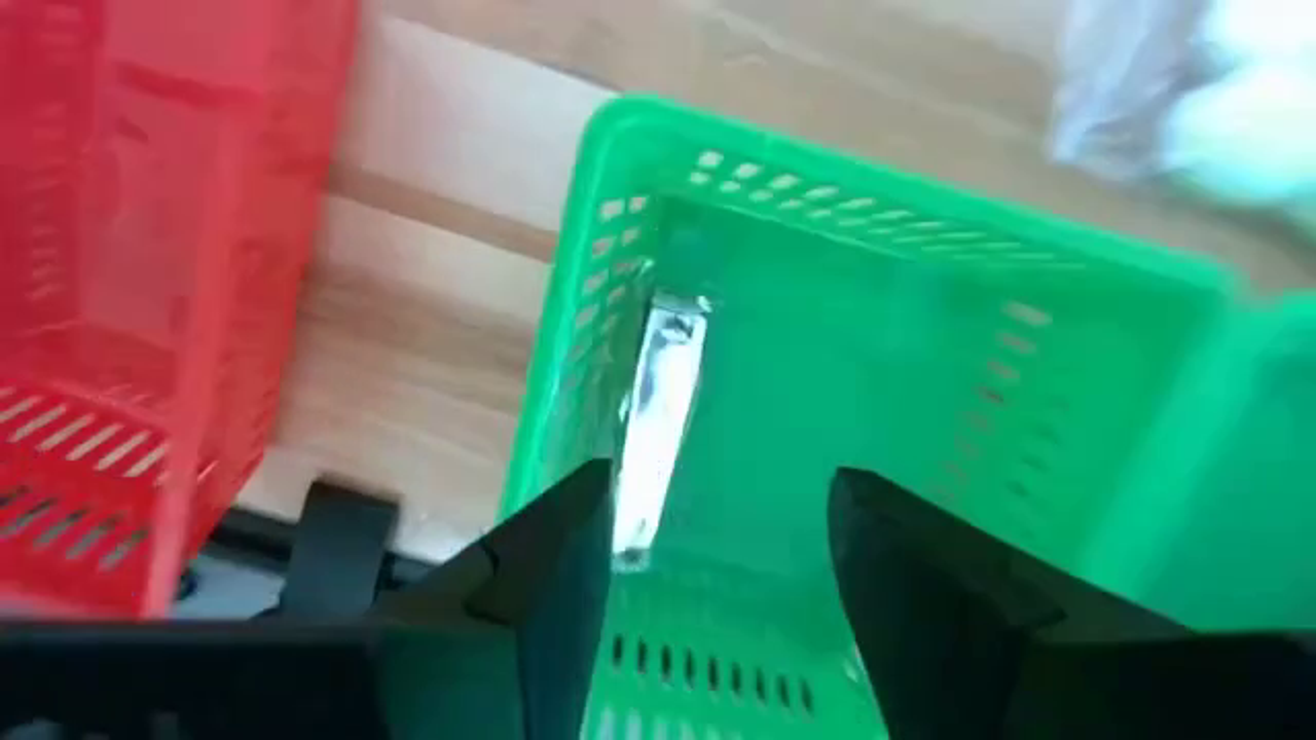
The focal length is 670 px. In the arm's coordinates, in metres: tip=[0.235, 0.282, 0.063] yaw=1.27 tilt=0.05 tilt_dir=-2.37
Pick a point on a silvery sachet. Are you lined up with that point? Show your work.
Silvery sachet: at (663, 412)
Where the gripper would land: (710, 356)
Error right in the image ≈ -0.013 m
Error up in the image ≈ -0.012 m
Image right, in the arm's axes = (cos(yaw), sin(yaw)) = (cos(1.27), sin(1.27)) = (0.296, 0.955)
Image up, in the arm's axes = (-sin(yaw), cos(yaw)) = (-0.955, 0.296)
Move = error right * image right + error up * image up = -0.013 * (0.296, 0.955) + (-0.012) * (-0.955, 0.296) = (0.008, -0.016) m
Target = tip + move = (0.235, 0.282) + (0.008, -0.016) = (0.243, 0.266) m
Length of the move = sqrt(0.008^2 + (-0.016)^2) = 0.018 m
Lined up (within 0.02 m)? 0.018 < 0.02, so yes
